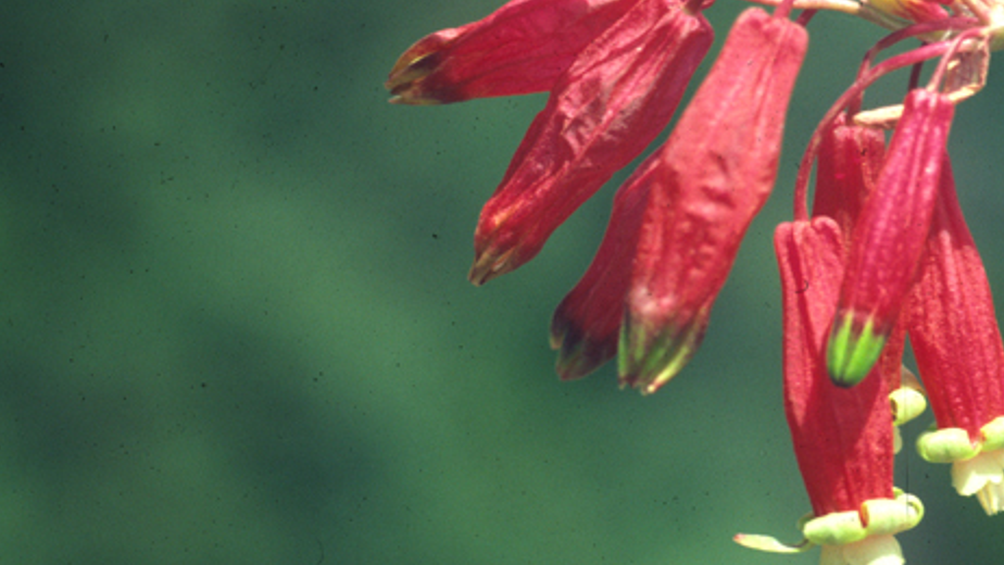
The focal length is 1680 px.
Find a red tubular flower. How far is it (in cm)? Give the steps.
Position in the image: (707, 196)
Endpoints: (637, 383), (772, 18)
Apparent size = √((772 - 637)² + (383 - 18)²) = 389 px
Real size ≈ 2.6 cm
Distance from the camera = focal length × real size / apparent size = 1680 × 2.6 / 389 = 11.2 cm
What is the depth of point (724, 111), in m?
0.111
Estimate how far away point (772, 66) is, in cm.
11.3
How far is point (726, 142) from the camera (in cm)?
11.1
